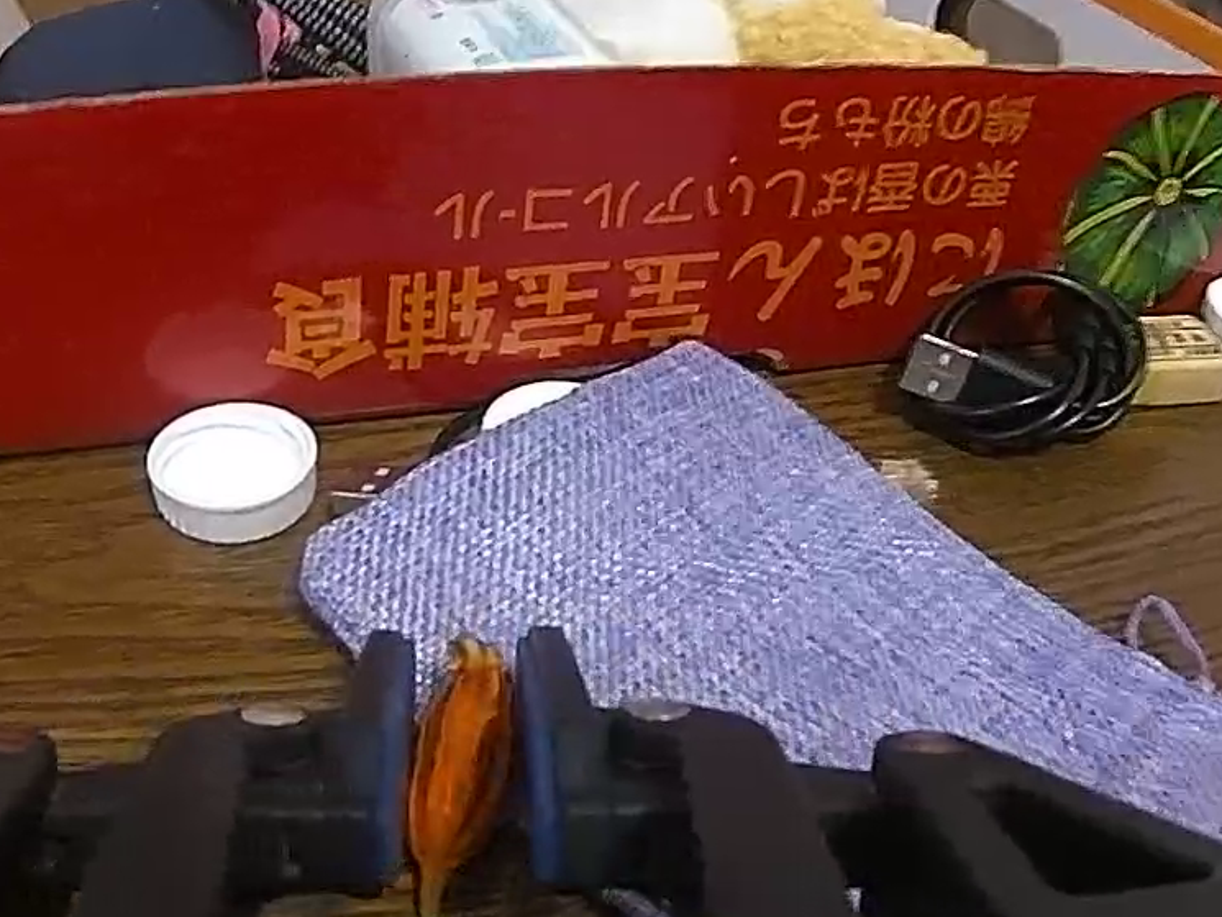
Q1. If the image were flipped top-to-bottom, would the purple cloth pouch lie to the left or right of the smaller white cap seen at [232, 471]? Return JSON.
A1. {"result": "right"}

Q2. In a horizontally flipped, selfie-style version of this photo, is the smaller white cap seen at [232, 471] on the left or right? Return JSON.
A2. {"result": "right"}

